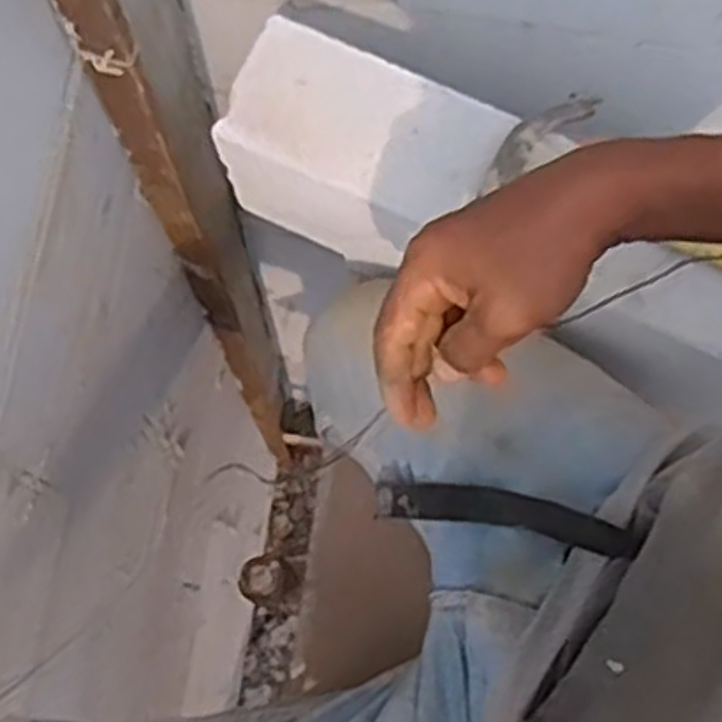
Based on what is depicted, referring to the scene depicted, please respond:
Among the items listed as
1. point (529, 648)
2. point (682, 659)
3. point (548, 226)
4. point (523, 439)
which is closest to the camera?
point (682, 659)

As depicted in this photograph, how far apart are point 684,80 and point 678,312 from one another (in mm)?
320

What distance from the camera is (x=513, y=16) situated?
2.828 ft

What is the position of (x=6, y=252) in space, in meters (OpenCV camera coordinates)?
(-0.217, -0.066, 0.633)

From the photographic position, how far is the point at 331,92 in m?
0.706

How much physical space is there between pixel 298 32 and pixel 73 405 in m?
0.333

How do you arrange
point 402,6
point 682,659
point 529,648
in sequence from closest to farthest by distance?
point 682,659 → point 529,648 → point 402,6

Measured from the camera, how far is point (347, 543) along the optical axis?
2.775ft

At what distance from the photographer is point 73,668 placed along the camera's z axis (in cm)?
93.5

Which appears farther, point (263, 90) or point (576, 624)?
point (263, 90)

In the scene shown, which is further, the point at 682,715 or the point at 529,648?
the point at 529,648

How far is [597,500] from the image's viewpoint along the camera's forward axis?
58.6cm

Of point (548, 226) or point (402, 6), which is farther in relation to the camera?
point (402, 6)

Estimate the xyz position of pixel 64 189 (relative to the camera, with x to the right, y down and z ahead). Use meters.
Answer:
(-0.205, -0.119, 0.715)

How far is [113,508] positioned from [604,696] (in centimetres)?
66.1

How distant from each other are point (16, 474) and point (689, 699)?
49.7 centimetres

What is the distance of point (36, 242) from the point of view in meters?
0.680

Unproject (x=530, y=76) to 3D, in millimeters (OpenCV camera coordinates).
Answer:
(160, -268, 967)

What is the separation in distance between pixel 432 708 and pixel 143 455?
0.620m

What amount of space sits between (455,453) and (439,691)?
14.8 cm

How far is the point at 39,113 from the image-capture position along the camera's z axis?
2.156 feet

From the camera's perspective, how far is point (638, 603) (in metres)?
0.466

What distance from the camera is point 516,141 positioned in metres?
0.666
